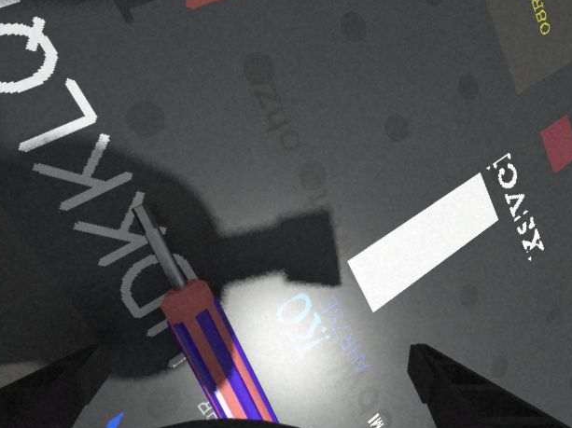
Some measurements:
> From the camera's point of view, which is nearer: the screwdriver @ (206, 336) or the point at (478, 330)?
the screwdriver @ (206, 336)
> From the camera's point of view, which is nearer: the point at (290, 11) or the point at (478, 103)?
the point at (290, 11)
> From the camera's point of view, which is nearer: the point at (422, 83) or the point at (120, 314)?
the point at (120, 314)
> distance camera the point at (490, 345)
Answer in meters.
0.183 m
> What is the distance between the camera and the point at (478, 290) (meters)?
0.178 m
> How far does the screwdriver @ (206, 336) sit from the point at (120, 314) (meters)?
0.038 m
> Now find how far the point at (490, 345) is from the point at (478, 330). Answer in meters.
0.014 m
